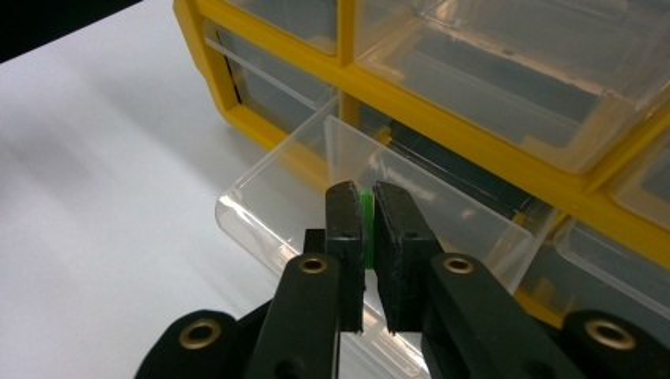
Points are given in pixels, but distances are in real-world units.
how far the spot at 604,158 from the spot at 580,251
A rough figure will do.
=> 4 cm
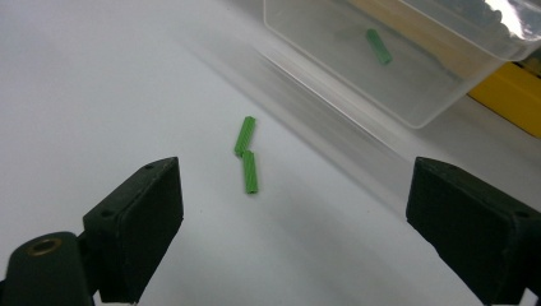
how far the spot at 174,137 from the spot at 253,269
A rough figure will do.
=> 9 cm
